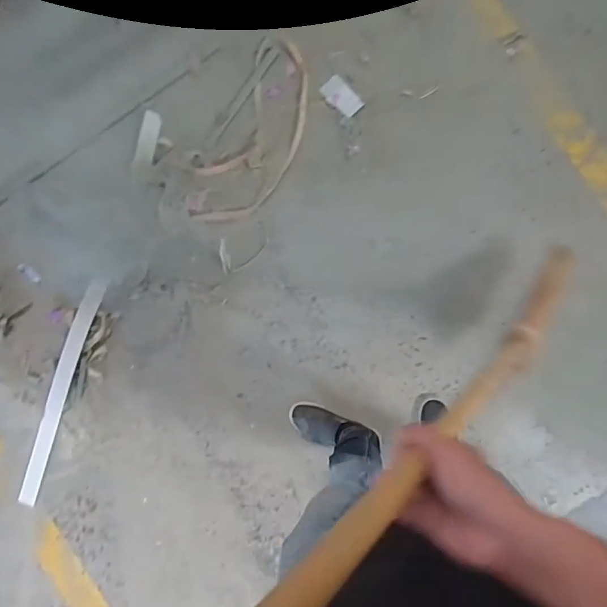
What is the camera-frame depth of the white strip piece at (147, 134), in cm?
125.2
